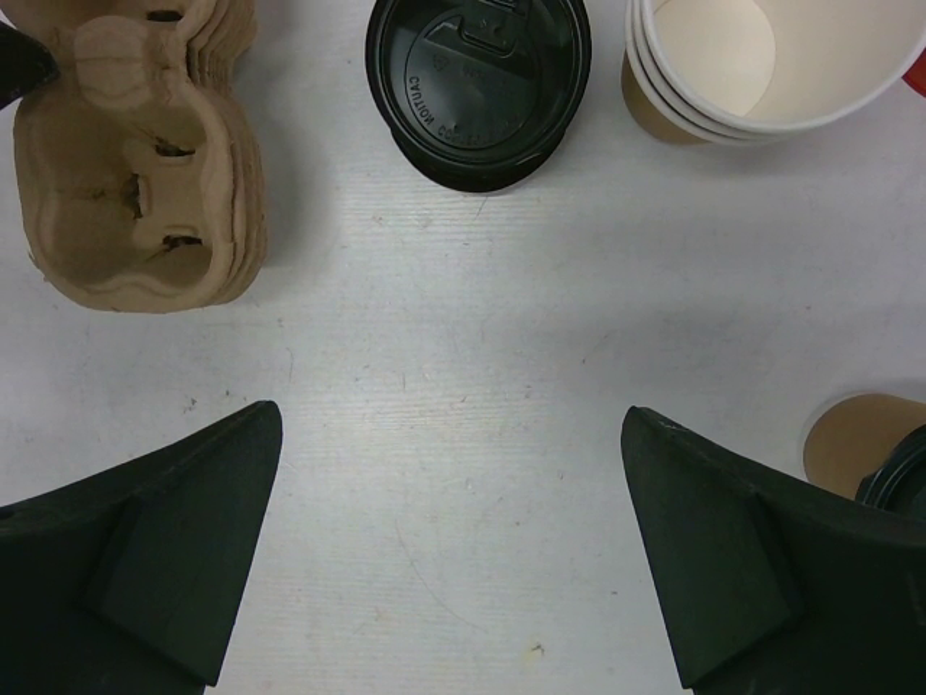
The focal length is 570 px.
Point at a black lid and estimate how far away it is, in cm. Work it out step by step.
Position in the image: (478, 80)
Edge pixels: (374, 96), (582, 96)
Apparent size = 582 - 374 = 208 px
True size ~ 8.8 cm
Distance from the camera = focal length * true size / apparent size = 570 * 8.8 / 208 = 24.1 cm
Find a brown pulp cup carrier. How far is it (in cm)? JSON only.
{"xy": [139, 173], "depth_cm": 29.1}
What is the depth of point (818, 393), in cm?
30.4
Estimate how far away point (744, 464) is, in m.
0.102
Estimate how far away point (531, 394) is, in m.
0.323
